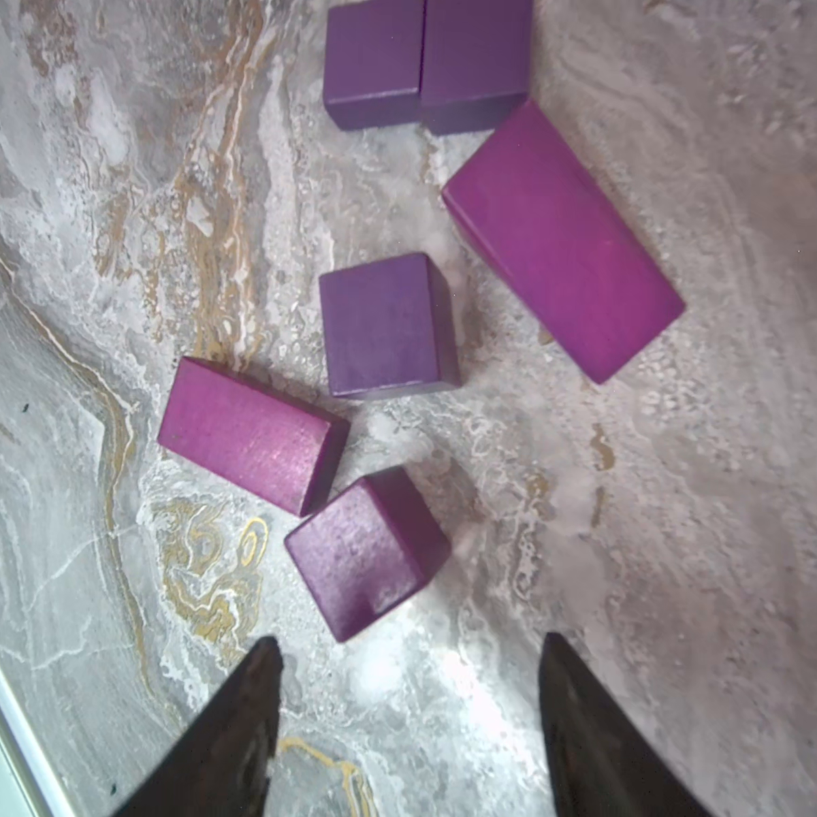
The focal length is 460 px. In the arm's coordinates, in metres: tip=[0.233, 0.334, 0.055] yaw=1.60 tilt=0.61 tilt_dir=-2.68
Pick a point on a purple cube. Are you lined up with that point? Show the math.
Purple cube: pixel (365, 551)
Where the gripper would land if lowered vertically: (446, 596)
Offset right in the image ≈ -0.014 m
Offset up in the image ≈ 0.017 m
Image right, in the arm's axes = (cos(yaw), sin(yaw)) = (cos(1.60), sin(1.60)) = (-0.029, 1.000)
Image up, in the arm's axes = (-sin(yaw), cos(yaw)) = (-1.000, -0.029)
Move = offset right × image right + offset up × image up = -0.014 × (-0.029, 1.000) + 0.017 × (-1.000, -0.029) = (-0.017, -0.014) m
New position = tip + move = (0.233, 0.334) + (-0.017, -0.014) = (0.216, 0.320) m
Distance to move = √((-0.017)² + (-0.014)²) = 0.022 m
Lined up (within 0.02 m)? 0.022 ≥ 0.02, so no
